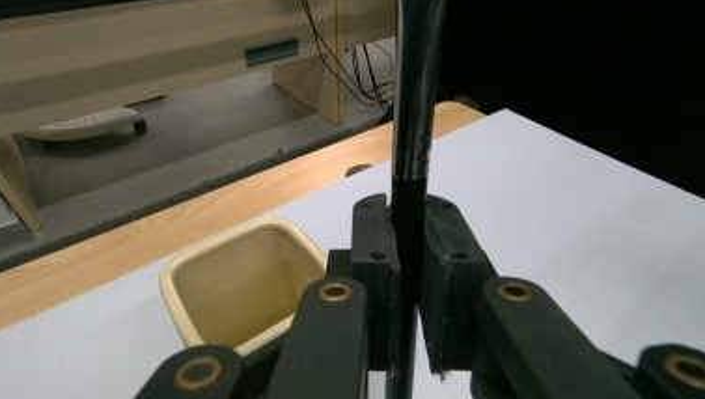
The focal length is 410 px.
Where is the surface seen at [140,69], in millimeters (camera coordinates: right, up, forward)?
(-636, 390, 1221)

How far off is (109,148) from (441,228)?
1.88 m

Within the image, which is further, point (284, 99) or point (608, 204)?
point (284, 99)

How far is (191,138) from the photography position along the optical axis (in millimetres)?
1707

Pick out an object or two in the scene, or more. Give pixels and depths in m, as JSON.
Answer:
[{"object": "pen", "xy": [414, 122], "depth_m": 0.082}]

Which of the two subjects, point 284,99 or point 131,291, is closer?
point 131,291

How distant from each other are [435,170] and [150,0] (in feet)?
3.52

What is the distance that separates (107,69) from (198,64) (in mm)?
264

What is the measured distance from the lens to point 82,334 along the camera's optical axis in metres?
0.31

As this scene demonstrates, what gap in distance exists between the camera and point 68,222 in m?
1.32

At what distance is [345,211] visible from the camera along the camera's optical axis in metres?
0.41

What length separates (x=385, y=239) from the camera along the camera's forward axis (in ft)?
0.28

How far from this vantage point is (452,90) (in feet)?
4.87

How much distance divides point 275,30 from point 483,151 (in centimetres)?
114.0

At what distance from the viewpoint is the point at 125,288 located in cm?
34.1

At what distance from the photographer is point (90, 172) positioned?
153.0 centimetres

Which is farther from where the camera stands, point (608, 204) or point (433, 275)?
point (608, 204)

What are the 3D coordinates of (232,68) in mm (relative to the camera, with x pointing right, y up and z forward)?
(-412, 451, 1394)
